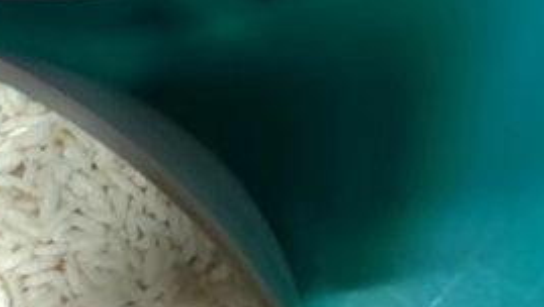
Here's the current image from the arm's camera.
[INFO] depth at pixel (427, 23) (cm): 10.2
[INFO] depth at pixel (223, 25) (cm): 10.6
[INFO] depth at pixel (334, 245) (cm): 11.4
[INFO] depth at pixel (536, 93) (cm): 10.3
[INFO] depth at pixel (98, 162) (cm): 10.0
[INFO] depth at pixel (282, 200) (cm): 11.3
